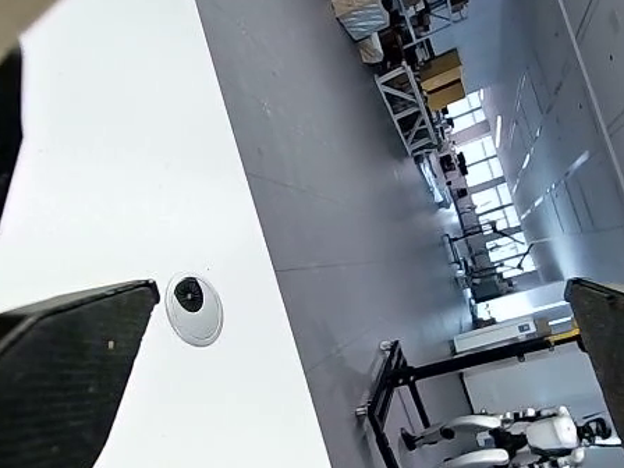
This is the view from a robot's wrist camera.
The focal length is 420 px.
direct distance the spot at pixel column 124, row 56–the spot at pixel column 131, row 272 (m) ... 0.158
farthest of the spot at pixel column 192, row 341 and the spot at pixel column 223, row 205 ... spot at pixel column 223, row 205
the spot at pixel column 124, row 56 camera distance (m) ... 0.318
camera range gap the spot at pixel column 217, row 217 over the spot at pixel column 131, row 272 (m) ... 0.090
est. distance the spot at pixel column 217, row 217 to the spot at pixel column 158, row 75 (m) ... 0.114
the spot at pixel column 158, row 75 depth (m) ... 0.344
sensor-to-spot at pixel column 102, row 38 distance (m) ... 0.304
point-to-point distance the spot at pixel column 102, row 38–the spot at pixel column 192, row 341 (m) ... 0.208
